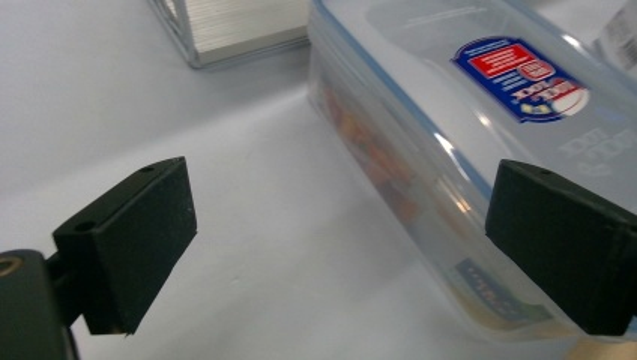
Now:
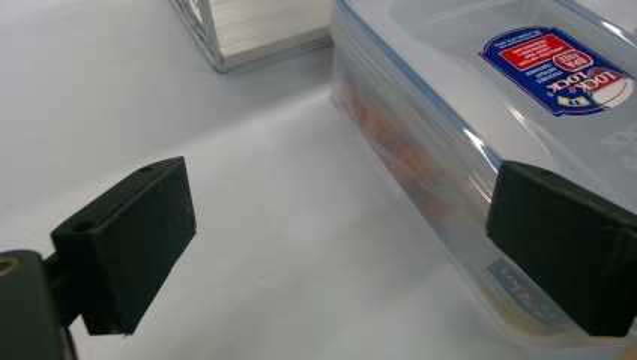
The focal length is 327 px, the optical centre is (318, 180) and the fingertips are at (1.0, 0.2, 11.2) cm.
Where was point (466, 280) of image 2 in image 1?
[436, 279]
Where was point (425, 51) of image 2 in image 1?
[400, 56]
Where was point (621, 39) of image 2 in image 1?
[578, 52]
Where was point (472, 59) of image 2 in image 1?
[444, 65]
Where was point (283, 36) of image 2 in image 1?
[259, 34]
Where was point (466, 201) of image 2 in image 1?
[436, 203]
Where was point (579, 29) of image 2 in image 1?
[542, 40]
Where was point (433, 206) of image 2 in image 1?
[405, 207]
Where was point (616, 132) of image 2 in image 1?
[573, 139]
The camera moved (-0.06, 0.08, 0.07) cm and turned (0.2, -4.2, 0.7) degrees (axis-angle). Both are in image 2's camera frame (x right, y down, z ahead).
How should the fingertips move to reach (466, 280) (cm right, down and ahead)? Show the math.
Same point in image 1: (436, 279)
Lens distortion: small
With the camera's turn undone = (436, 279) rotated by (-0.2, 4.2, -0.7) degrees = (465, 282)
Shift in y = 282 - 280 = 2 px, too small to triangulate
Estimated depth ~ 15.9 cm
Right of the camera = (x - centre x) * depth / focal length = (466 - 318) * 15.9 / 327 = 7.2 cm
Down from the camera = (y - centre y) * depth / focal length = (280 - 180) * 15.9 / 327 = 4.9 cm
From the fingertips = (right, down, depth) - fingertips = (7.2, 4.9, 15.9) - (1.0, 0.2, 11.2) = (6.2, 4.7, 4.7) cm
Between the fingers? no
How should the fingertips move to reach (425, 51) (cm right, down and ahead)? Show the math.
Same point in image 1: (400, 56)
Lens distortion: small
With the camera's turn undone = (400, 56) rotated by (-0.2, 4.2, -0.7) degrees = (424, 54)
Shift in y = 54 - 51 = 3 px, too small to triangulate
Estimated depth ~ 14.6 cm
Right of the camera = (x - centre x) * depth / focal length = (425 - 318) * 14.6 / 327 = 4.8 cm
Down from the camera = (y - centre y) * depth / focal length = (51 - 180) * 14.6 / 327 = -5.8 cm
From the fingertips = (right, down, depth) - fingertips = (4.8, -5.8, 14.6) - (1.0, 0.2, 11.2) = (3.8, -6.0, 3.4) cm
Between the fingers? no
